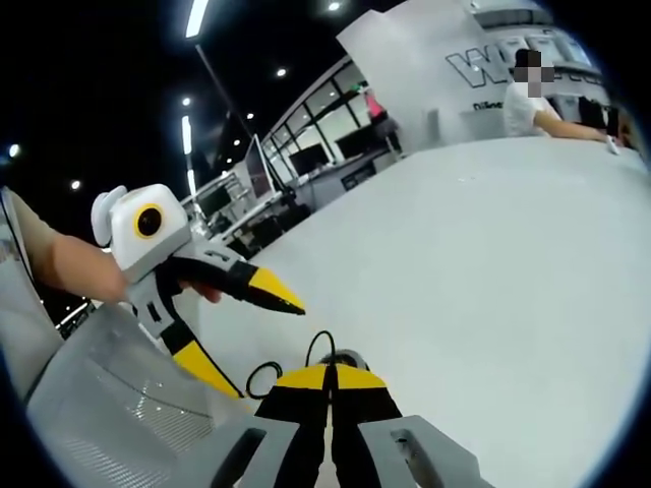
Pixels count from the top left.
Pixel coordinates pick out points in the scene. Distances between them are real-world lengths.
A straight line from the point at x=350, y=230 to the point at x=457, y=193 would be 22.8 cm long.
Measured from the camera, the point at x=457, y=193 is 34.6 cm away.
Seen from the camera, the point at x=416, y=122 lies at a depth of 165.7 cm.
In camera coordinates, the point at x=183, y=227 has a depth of 15.6 cm.
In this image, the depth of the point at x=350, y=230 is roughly 42.6 cm.
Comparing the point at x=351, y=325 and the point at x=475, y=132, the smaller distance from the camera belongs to the point at x=351, y=325.
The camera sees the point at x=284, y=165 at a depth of 420.4 cm.
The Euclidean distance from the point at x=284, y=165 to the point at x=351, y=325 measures 459.0 cm.
